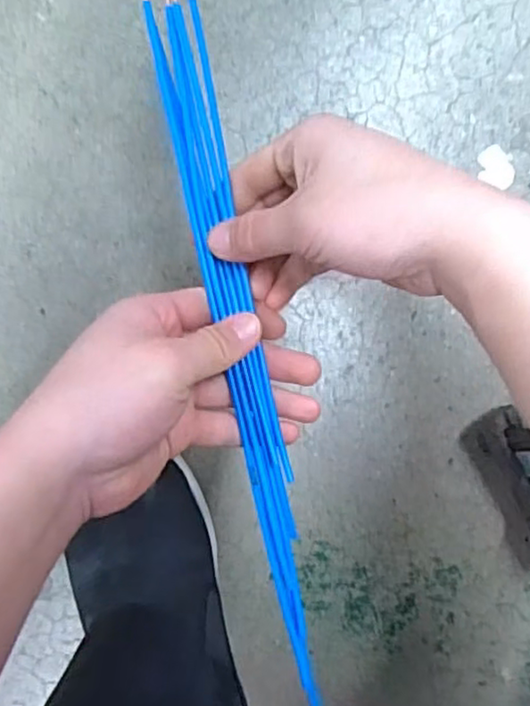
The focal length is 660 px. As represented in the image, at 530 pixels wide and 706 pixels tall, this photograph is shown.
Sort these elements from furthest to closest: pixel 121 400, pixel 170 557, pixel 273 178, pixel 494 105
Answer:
pixel 494 105 → pixel 170 557 → pixel 273 178 → pixel 121 400

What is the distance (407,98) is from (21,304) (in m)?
0.311

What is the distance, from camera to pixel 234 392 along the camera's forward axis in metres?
0.351

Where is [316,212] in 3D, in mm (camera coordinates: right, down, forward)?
(23, -62, 296)

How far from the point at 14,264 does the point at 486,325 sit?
0.332 meters

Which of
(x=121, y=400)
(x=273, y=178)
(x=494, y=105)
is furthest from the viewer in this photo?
(x=494, y=105)

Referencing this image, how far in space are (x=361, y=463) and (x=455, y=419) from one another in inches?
3.11

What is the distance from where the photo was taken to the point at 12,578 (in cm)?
26.5

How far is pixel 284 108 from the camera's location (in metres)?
0.474

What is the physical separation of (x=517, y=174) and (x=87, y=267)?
1.044ft

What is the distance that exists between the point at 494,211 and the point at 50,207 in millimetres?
318

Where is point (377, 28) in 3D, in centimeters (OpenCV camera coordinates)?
(7.9, -22.7, 47.5)

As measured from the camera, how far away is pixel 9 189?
468 millimetres

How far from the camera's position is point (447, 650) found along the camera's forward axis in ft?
1.712

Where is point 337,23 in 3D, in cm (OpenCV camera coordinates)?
(5.1, -23.0, 47.3)

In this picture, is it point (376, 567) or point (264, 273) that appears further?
point (376, 567)

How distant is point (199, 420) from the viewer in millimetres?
352

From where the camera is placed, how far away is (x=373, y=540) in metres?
0.507

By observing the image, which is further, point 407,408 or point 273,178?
point 407,408

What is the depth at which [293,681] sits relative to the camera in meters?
0.518

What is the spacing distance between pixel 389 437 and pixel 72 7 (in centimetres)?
37.8

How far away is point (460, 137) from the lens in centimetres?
48.5

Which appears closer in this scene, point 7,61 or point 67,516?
point 67,516
